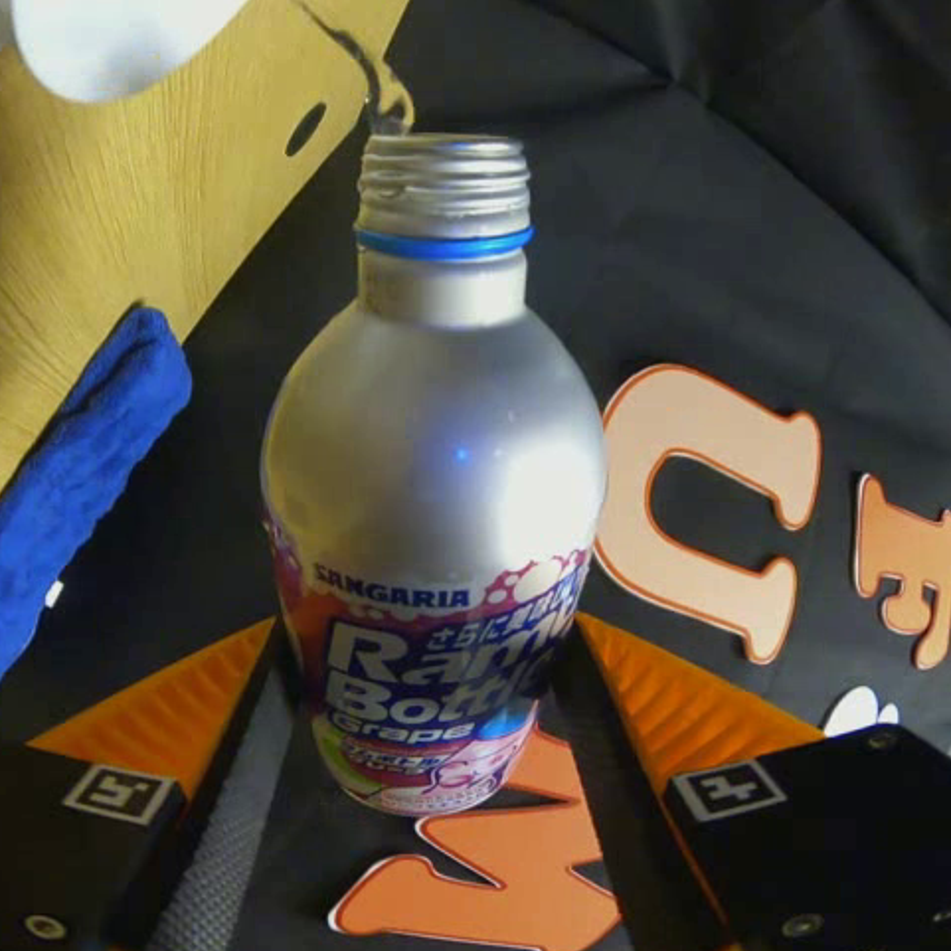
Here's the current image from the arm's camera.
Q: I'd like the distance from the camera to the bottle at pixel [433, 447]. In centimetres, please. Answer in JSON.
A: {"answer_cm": 9.1}
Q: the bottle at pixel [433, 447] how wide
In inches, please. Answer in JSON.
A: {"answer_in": 2.2}
